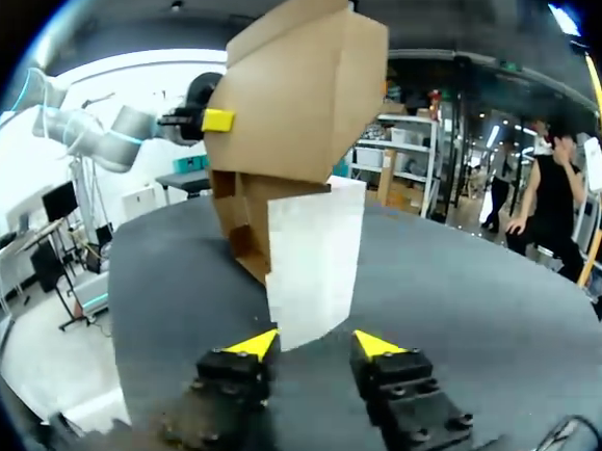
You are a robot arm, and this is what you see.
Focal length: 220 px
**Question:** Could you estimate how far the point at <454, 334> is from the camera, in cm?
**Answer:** Looks like 16.8 cm.

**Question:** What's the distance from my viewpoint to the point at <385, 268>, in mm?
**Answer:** Maybe 301 mm.

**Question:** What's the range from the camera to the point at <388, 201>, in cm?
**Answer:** 256.3 cm.

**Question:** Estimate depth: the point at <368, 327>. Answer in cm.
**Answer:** It's 19.4 cm away.

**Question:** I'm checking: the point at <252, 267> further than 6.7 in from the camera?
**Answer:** Yes.

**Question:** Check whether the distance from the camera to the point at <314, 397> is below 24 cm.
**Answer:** Yes.

